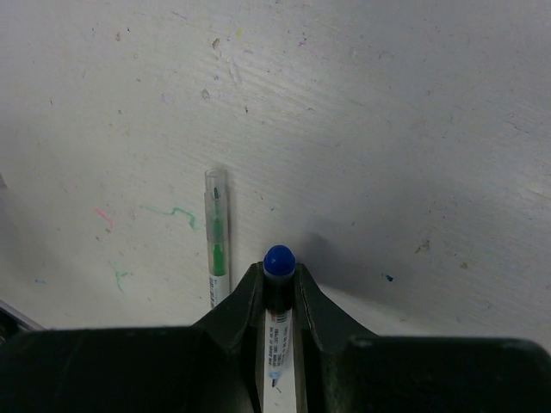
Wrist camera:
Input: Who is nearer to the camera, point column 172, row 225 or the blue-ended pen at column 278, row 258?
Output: the blue-ended pen at column 278, row 258
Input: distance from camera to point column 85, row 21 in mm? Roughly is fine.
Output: 130 mm
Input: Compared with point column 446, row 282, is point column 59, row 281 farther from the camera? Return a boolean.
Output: true
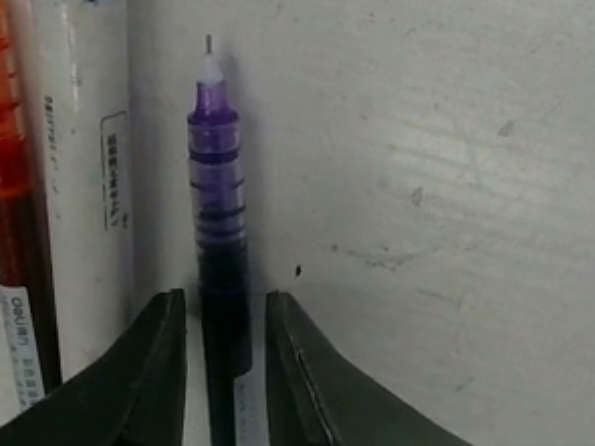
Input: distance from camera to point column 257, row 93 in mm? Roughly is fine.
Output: 139 mm
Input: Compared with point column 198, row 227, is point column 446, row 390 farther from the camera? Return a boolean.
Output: true
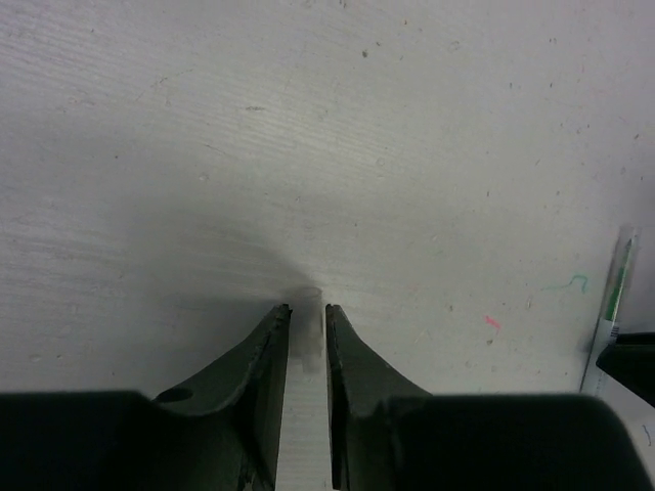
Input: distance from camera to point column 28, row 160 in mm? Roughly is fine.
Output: 113 mm
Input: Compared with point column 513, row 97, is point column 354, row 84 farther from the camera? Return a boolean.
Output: false
